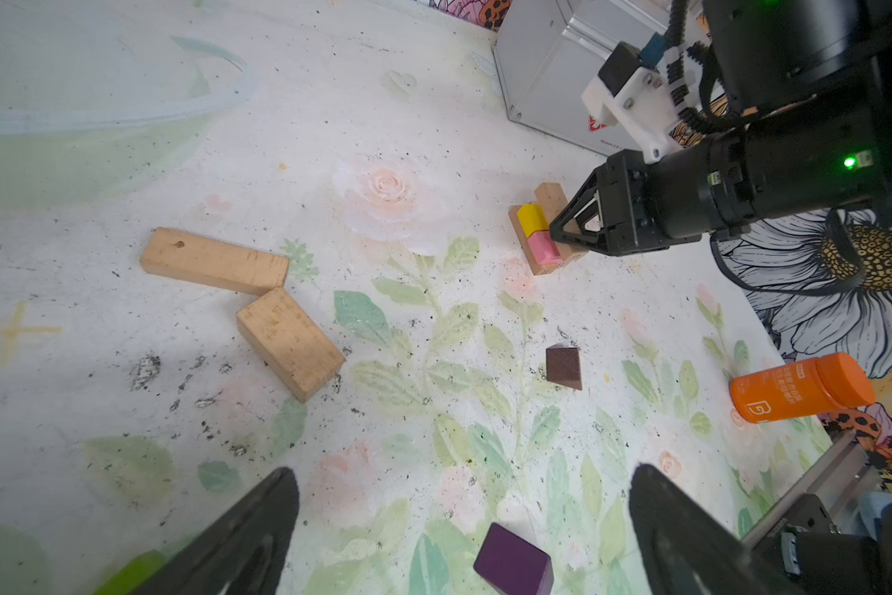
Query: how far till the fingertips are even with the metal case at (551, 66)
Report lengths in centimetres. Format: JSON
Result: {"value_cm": 41.6}
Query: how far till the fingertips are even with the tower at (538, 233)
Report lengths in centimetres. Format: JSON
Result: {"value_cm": 27.1}
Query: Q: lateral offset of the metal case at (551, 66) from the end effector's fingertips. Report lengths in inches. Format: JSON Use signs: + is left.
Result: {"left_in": -4.2}
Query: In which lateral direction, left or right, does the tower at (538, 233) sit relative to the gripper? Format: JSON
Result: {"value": "right"}
